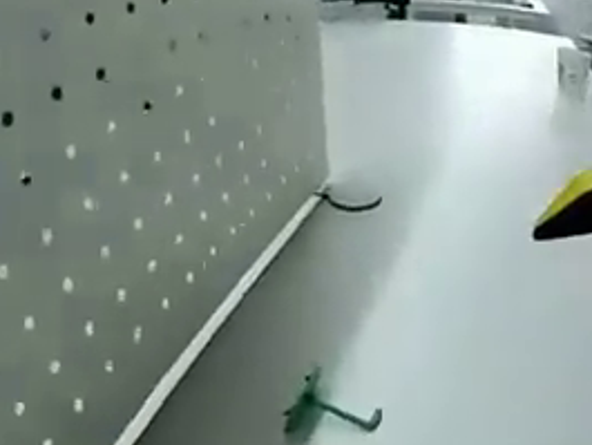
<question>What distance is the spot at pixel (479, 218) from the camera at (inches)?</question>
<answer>15.5 inches.</answer>
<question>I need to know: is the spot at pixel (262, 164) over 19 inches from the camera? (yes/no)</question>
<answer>No.</answer>
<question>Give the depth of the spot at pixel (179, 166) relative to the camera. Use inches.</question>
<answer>10.1 inches.</answer>
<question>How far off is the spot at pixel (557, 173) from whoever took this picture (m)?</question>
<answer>0.463 metres.</answer>
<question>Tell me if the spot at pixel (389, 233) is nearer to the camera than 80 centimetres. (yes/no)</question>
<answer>Yes.</answer>
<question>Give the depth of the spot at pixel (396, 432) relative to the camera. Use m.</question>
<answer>0.221 metres.</answer>
